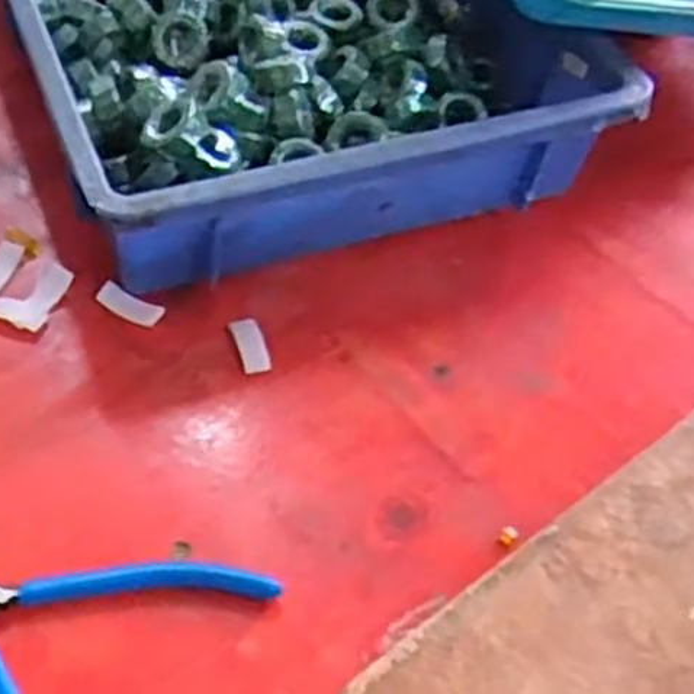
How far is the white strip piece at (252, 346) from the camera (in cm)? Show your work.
Endpoints: (241, 319), (261, 373)
Actual size ≈ 2.8 cm
Size in the image = sqrt((261 - 241)^2 + (373 - 319)^2) = 58 px
Focal length ≈ 1060 px
Distance = focal length * actual size / size in the image = 1060 * 2.8 / 58 = 51.2 cm
